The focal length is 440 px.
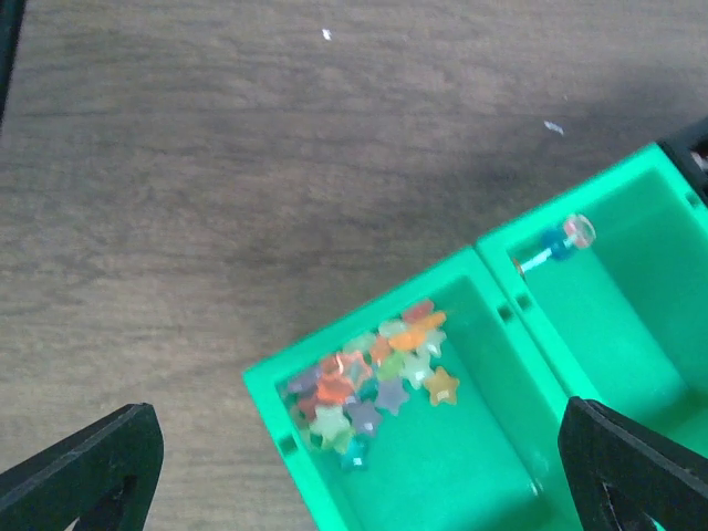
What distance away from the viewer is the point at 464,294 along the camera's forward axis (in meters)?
0.214

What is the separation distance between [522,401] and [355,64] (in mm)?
254

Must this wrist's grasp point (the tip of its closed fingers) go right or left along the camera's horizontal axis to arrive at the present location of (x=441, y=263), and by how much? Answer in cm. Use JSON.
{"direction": "right", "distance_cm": 3.8}

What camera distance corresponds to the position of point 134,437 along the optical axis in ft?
0.277

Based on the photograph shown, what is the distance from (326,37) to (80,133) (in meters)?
0.186

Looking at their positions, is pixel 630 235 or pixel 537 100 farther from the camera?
pixel 537 100

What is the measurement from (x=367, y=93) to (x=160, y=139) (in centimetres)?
14.7

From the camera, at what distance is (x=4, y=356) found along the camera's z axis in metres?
0.247

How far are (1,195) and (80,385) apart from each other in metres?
0.133

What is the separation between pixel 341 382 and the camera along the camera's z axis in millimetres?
238

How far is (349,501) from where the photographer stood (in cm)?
24.0

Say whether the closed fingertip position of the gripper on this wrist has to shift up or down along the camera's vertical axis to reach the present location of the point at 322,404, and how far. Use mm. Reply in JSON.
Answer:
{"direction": "down", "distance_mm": 39}

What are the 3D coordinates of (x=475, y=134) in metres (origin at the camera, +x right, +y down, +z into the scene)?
(0.084, -0.097, 0.312)

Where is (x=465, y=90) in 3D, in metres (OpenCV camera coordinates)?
(0.079, -0.133, 0.320)

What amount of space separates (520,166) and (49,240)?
12.41 inches

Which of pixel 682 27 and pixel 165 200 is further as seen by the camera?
pixel 682 27

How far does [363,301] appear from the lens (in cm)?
27.4

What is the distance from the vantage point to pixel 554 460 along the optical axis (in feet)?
0.702

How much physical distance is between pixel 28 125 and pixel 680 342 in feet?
1.440

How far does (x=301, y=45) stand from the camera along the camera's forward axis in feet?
1.043

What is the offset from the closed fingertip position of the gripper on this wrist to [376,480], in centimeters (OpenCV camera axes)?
(1.0, 8.6, 15.0)

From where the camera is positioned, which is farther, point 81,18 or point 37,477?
point 81,18

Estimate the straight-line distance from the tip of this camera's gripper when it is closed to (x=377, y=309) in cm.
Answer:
9.8

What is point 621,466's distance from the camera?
7.3 centimetres

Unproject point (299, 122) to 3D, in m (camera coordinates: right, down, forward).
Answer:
(-0.041, -0.103, 0.302)

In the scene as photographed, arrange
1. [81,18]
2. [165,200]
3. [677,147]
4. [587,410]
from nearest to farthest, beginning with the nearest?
[587,410] → [677,147] → [165,200] → [81,18]

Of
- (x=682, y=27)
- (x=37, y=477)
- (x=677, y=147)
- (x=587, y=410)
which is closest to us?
(x=37, y=477)
